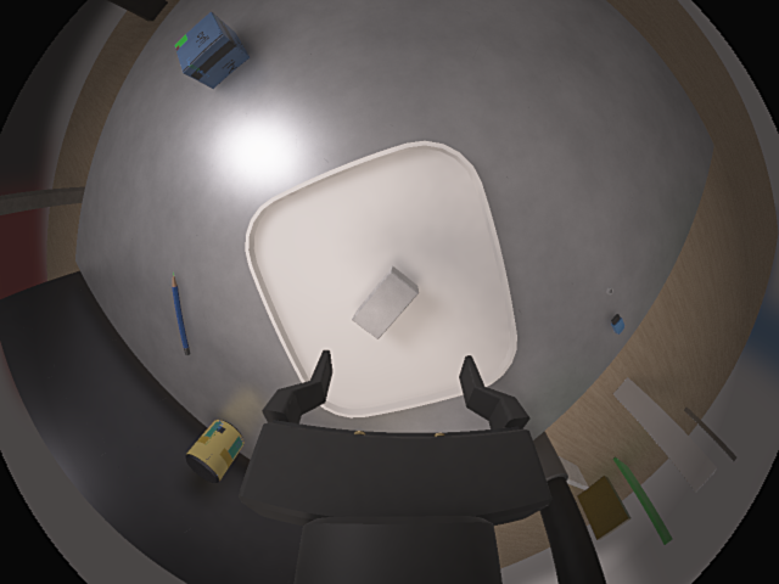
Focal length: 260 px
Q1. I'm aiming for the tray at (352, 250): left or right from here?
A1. left

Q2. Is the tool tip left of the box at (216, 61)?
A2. No.

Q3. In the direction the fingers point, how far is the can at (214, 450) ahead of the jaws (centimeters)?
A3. 3.0

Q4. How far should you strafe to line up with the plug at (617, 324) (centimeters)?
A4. 32.1 to the right

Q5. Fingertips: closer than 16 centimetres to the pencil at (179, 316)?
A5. No.

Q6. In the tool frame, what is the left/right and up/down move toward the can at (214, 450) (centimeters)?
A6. 30.1 to the left and 27.7 down

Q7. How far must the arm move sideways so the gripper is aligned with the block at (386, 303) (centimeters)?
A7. 1.0 to the left

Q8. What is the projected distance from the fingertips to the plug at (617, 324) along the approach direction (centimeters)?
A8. 11.0

